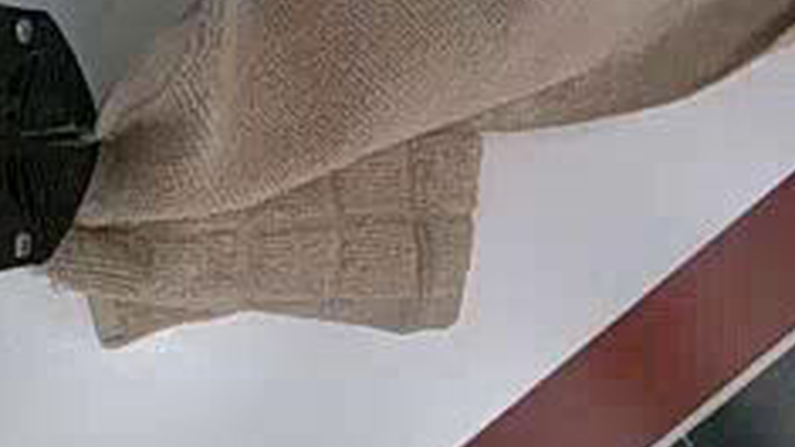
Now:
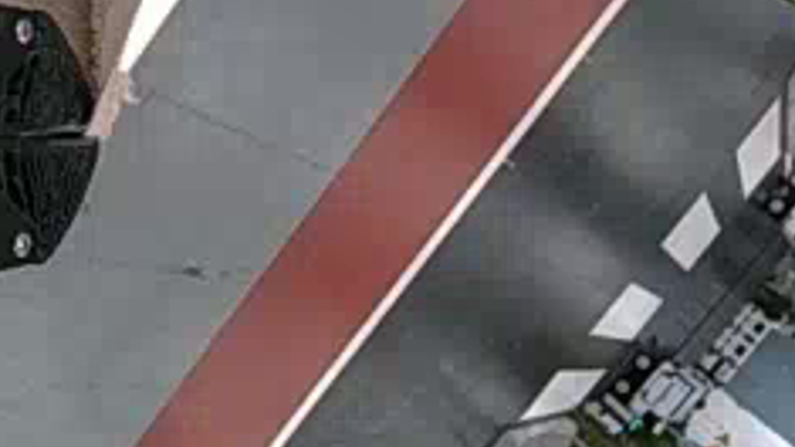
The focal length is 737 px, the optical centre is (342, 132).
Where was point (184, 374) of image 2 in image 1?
out of view
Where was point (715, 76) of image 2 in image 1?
out of view
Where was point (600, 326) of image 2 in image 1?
out of view
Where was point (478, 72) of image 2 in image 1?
[678, 338]
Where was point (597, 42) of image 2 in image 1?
out of view
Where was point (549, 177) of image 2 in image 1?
out of view
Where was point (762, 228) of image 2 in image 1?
out of view
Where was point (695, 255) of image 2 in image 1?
out of view
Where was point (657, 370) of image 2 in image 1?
out of view
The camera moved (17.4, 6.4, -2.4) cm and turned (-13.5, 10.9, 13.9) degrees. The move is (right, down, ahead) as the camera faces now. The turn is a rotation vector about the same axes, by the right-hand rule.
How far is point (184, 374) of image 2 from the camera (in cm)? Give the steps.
Same point in image 1: out of view, so can't triangulate
Depth by eye ≈ 224.8 cm
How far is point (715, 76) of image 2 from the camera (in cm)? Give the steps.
Same point in image 1: out of view, so can't triangulate
Depth by eye ≈ 431.3 cm
